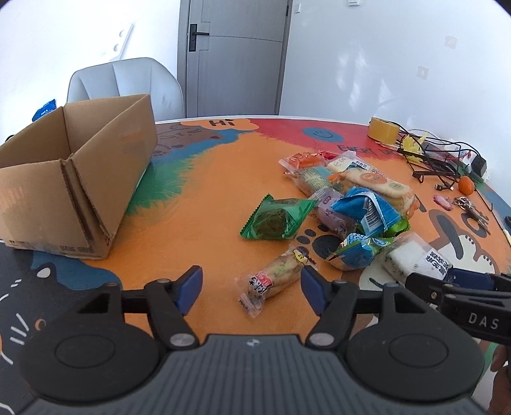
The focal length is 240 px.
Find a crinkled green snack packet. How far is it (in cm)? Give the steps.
Location: (275, 219)
Edges: (276, 239), (281, 199)
Span in the image = √((281 − 276)² + (239 − 199)²) = 40 px
True span ≈ 3.5 cm
Depth = focal length × true span ÷ span in the image = 240 × 3.5 ÷ 40 = 21.0 cm
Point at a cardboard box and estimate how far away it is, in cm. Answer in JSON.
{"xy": [72, 172], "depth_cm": 12.1}
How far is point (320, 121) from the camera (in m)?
0.574
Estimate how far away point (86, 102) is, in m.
0.250
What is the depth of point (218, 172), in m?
0.309
